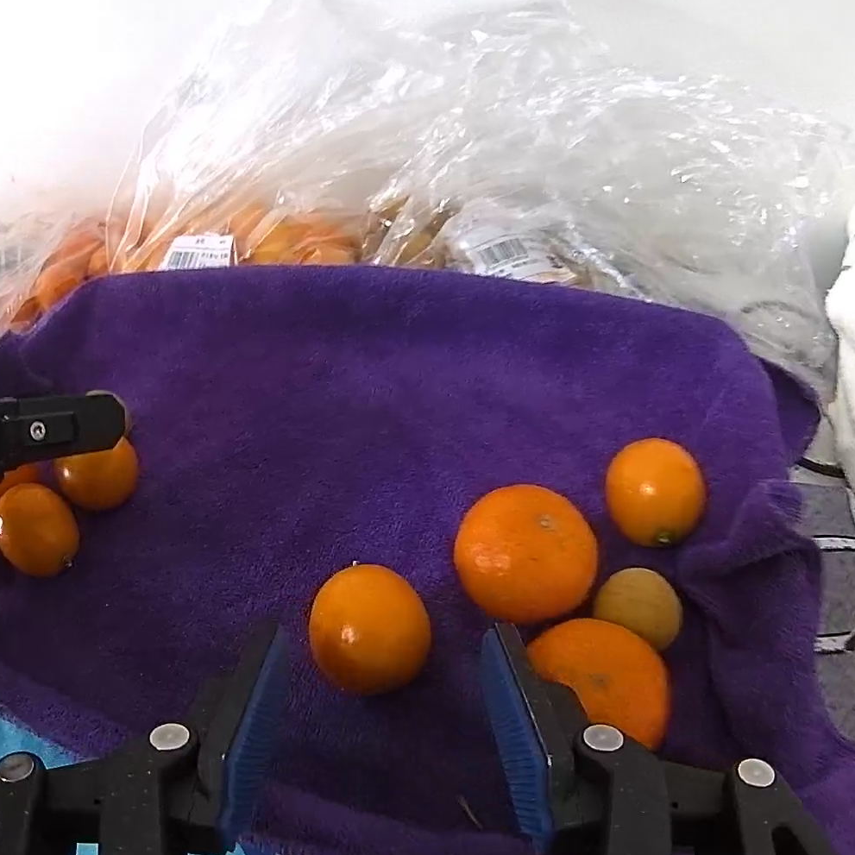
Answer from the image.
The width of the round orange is 3.0 cm.
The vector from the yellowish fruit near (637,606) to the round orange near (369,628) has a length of 7.0 cm.
